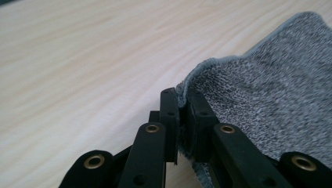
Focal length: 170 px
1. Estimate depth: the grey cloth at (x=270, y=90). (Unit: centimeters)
~17.5 centimeters
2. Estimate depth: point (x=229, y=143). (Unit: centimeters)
~6.5 centimeters
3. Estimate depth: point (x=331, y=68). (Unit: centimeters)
~18.7 centimeters
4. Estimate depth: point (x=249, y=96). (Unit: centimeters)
~17.1 centimeters
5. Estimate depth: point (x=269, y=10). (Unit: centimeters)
~23.7 centimeters
